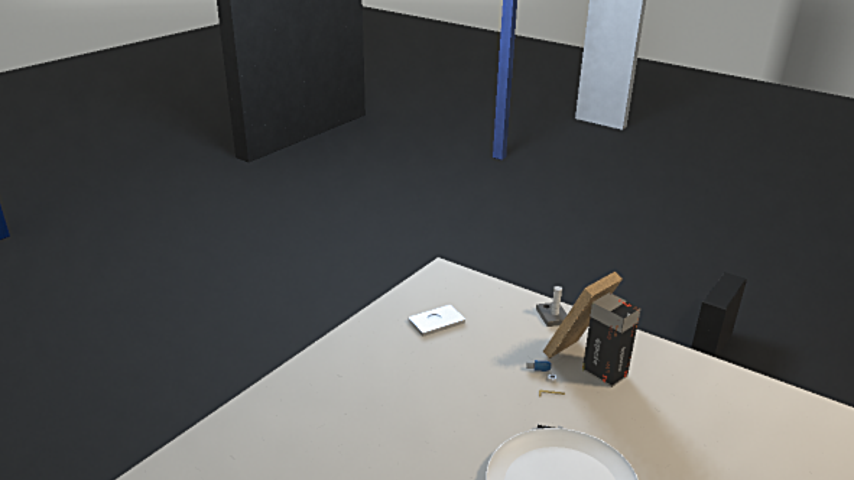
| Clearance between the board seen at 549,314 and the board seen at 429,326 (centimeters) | 14.3 |
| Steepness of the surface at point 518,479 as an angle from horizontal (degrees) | 0 |
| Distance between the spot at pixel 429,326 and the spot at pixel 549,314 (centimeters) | 22.4 |
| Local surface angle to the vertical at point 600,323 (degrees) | 0 |
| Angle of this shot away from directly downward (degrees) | 62 |
